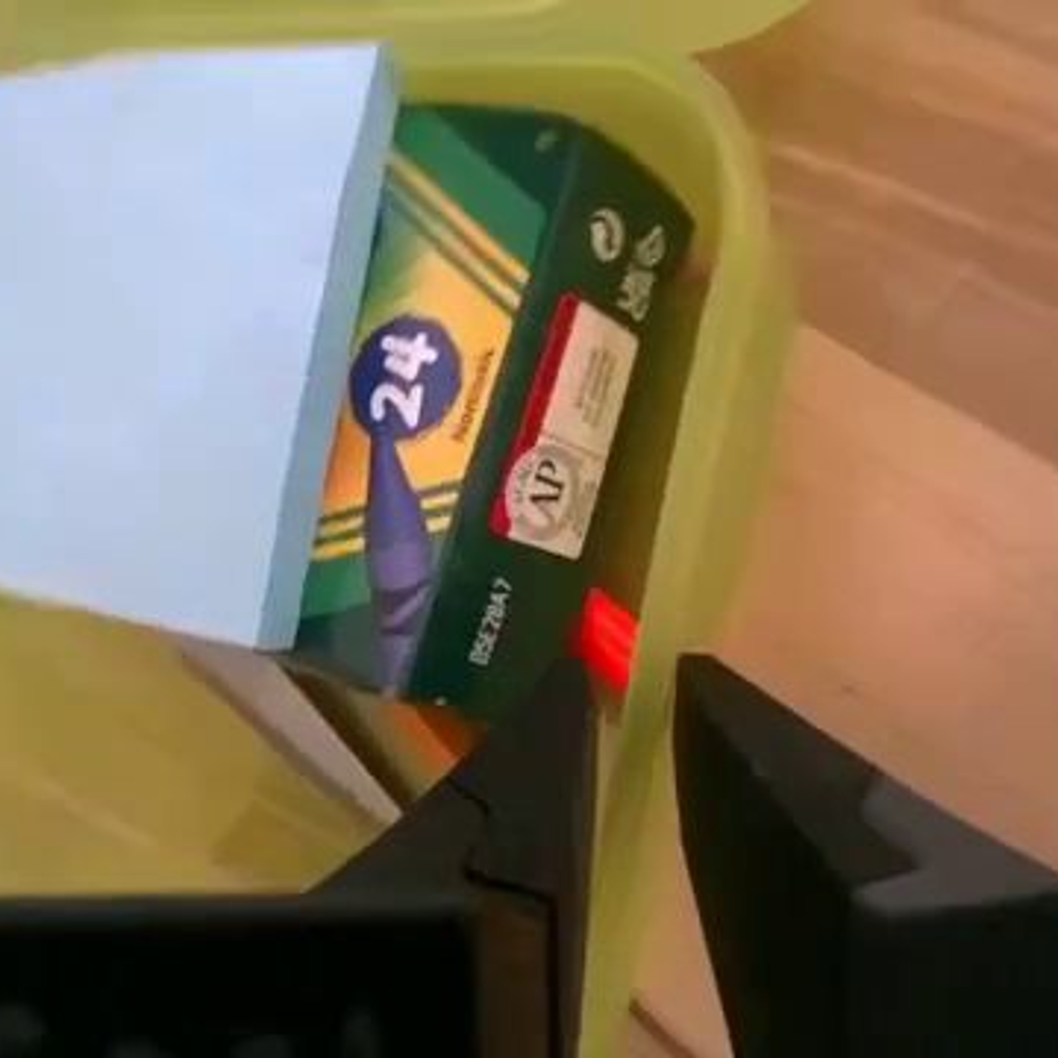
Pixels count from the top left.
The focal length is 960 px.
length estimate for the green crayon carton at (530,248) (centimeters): 7.4
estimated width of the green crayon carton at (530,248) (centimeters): 3.6
